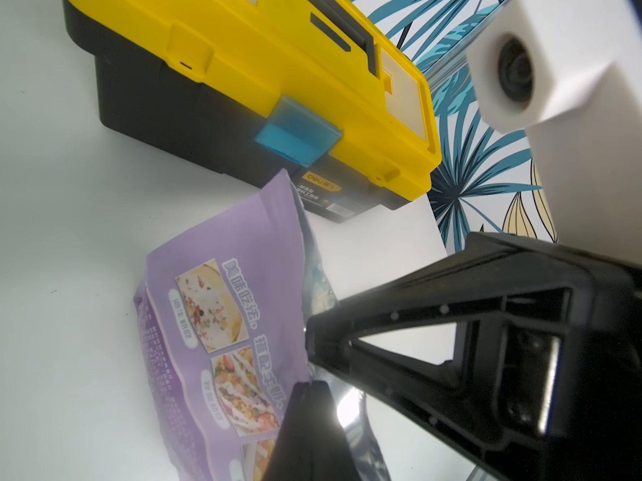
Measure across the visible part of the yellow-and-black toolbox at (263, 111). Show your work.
True size ≈ 36.5 cm
Edges: (98, 111), (432, 111)
Apparent size = 432 - 98 = 334 px
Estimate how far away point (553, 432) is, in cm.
7.4
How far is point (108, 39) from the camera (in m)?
0.183
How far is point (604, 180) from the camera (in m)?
0.080
